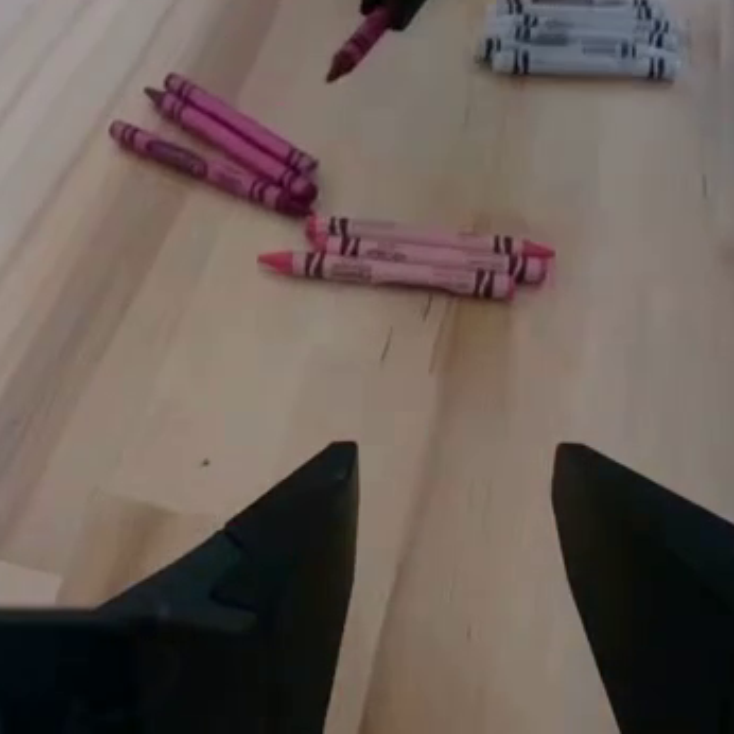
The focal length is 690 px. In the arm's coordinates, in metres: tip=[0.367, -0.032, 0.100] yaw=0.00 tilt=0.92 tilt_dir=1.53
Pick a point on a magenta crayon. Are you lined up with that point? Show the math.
Magenta crayon: pixel (236, 181)
Where the gripper would land, going straight down: (417, 619)
Offset right in the picture ≈ -0.068 m
Offset up in the picture ≈ 0.157 m
Picture right, in the arm's axes = (cos(yaw), sin(yaw)) = (cos(0.00), sin(0.00)) = (1.000, 0.000)
Picture up, in the arm's axes = (-sin(yaw), cos(yaw)) = (0.000, 1.000)
Move = offset right × picture right + offset up × picture up = -0.068 × (1.000, 0.000) + 0.157 × (0.000, 1.000) = (-0.068, 0.157) m
Target = tip + move = (0.367, -0.032) + (-0.068, 0.157) = (0.299, 0.125) m
Length of the move = √((-0.068)² + 0.157²) = 0.171 m
Lined up (within 0.02 m)? 0.171 ≥ 0.02, so no
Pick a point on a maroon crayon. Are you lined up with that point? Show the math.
Maroon crayon: pixel (179, 111)
Where the gripper would land, going straight down: (417, 619)
Offset right in the picture ≈ -0.096 m
Offset up in the picture ≈ 0.194 m
Picture right, in the arm's axes = (cos(yaw), sin(yaw)) = (cos(0.00), sin(0.00)) = (1.000, 0.000)
Picture up, in the arm's axes = (-sin(yaw), cos(yaw)) = (0.000, 1.000)
Move = offset right × picture right + offset up × picture up = -0.096 × (1.000, 0.000) + 0.194 × (0.000, 1.000) = (-0.096, 0.194) m
Target = tip + move = (0.367, -0.032) + (-0.096, 0.194) = (0.271, 0.162) m
Length of the move = √((-0.096)² + 0.194²) = 0.216 m
Lined up (within 0.02 m)? 0.216 ≥ 0.02, so no
